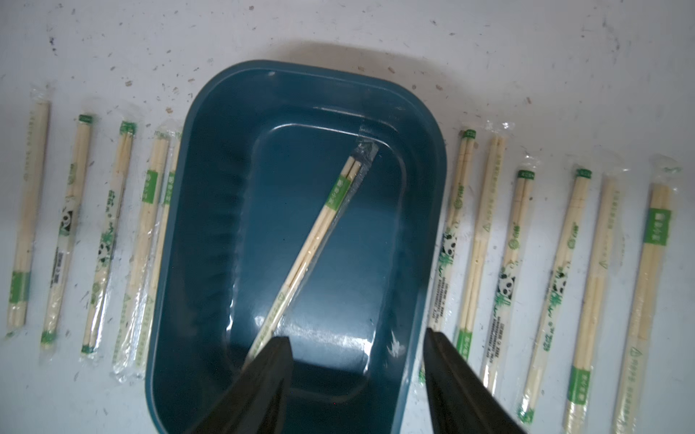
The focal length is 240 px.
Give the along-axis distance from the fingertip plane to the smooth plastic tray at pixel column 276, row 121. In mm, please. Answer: 155 millimetres.
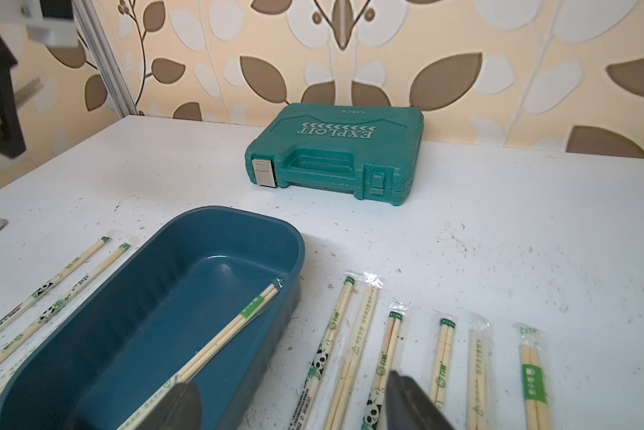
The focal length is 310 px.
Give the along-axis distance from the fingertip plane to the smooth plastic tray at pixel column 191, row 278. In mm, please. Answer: 239 millimetres.
